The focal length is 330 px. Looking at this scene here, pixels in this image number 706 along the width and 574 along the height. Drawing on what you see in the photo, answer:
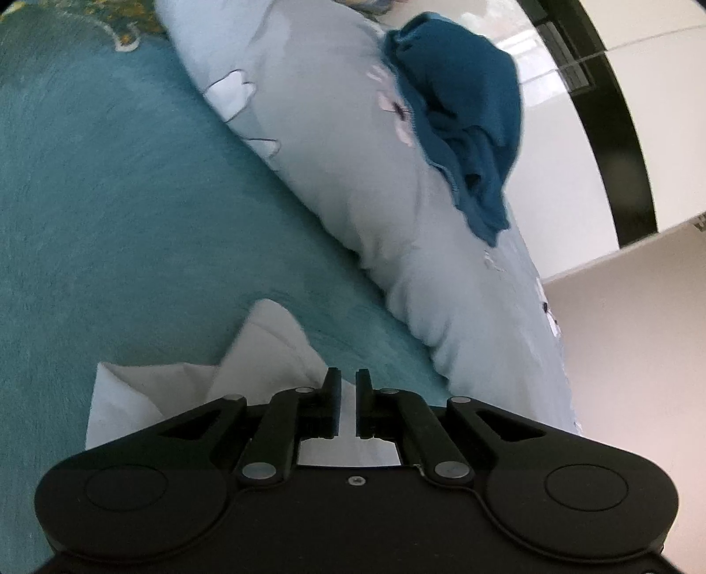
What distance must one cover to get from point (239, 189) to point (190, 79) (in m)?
0.09

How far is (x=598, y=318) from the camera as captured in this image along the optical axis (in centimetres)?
232.9

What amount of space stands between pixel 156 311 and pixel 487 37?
1.49 m

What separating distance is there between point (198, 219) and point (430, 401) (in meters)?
0.22

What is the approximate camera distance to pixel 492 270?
0.42 m

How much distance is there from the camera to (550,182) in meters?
1.31

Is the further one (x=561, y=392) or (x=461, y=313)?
(x=561, y=392)

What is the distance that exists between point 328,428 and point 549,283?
357.7 cm

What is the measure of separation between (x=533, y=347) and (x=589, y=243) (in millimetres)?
1341

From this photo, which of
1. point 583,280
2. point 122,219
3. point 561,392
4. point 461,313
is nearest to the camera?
point 122,219

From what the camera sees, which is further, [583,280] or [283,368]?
[583,280]

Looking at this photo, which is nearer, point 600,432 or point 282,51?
point 282,51

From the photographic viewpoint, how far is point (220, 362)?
13.0cm

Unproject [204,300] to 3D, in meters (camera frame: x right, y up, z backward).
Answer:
(-0.068, -0.002, -0.135)

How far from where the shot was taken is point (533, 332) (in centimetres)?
57.2

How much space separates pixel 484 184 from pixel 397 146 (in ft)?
0.73

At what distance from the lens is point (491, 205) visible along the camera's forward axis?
0.44m

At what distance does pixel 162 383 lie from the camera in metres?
0.11

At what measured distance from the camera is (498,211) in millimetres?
457

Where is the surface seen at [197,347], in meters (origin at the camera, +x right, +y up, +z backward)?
(-0.067, -0.022, -0.126)

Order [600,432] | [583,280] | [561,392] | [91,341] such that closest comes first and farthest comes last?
1. [91,341]
2. [561,392]
3. [600,432]
4. [583,280]

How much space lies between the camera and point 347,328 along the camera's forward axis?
20.8 cm

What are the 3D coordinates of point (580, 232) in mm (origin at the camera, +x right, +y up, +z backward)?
(1158, 324, -1407)
